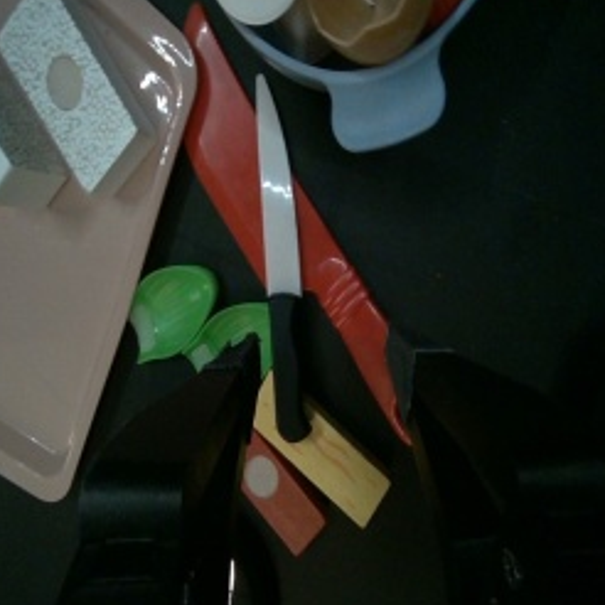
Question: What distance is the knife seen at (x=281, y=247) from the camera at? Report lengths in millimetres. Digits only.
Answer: 229

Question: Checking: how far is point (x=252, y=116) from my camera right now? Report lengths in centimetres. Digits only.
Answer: 22.7

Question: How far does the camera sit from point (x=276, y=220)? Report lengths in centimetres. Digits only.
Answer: 22.8

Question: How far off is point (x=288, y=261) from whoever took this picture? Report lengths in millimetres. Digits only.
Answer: 230

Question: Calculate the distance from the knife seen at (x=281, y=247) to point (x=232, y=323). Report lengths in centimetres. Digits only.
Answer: 4.8

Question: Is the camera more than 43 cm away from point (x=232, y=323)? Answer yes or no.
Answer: No.

